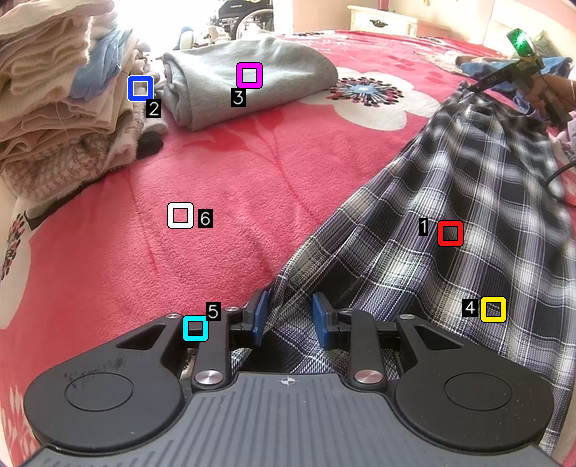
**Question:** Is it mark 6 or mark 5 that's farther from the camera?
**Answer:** Mark 6.

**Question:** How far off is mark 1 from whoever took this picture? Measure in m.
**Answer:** About 0.176 m.

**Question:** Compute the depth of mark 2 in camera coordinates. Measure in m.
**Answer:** About 0.289 m.

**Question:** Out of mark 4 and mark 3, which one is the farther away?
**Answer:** Mark 3.

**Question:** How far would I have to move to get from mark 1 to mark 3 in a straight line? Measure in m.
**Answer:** About 0.323 m.

